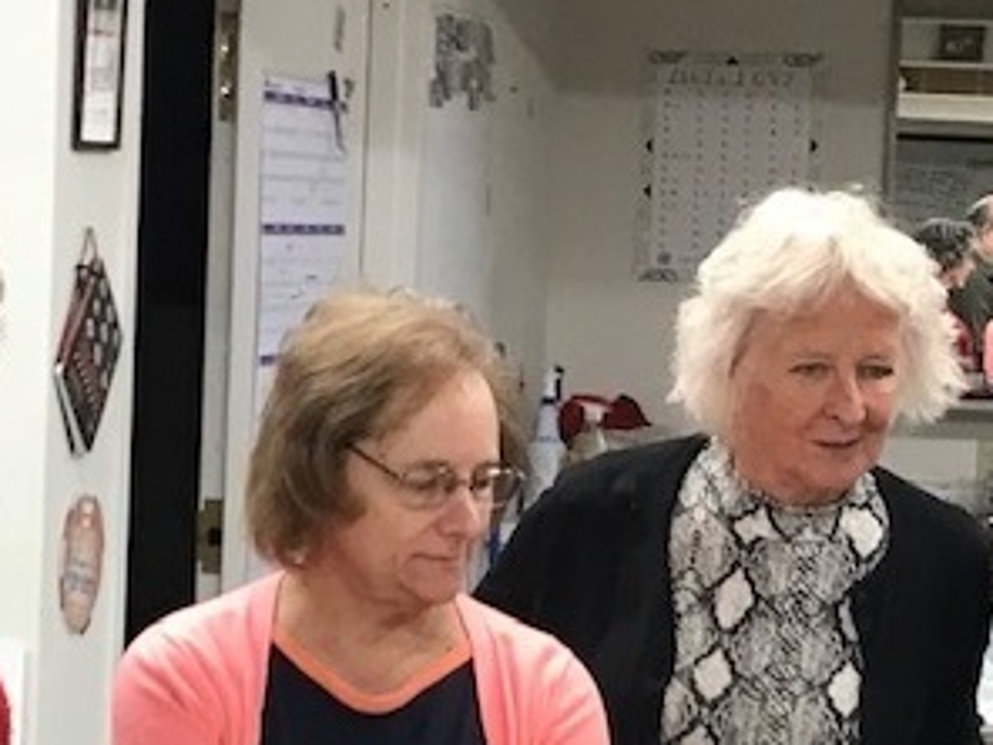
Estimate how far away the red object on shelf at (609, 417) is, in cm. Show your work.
Edge pixels: (558, 425), (646, 414)
Physical span ≈ 18.1 cm
Span in pixels = √((646 - 558)² + (425 - 414)²) = 89 px
Focal length ≈ 2640 px
Distance = focal length × physical span / span in pixels = 2640 × 18.1 / 89 = 536.9 cm
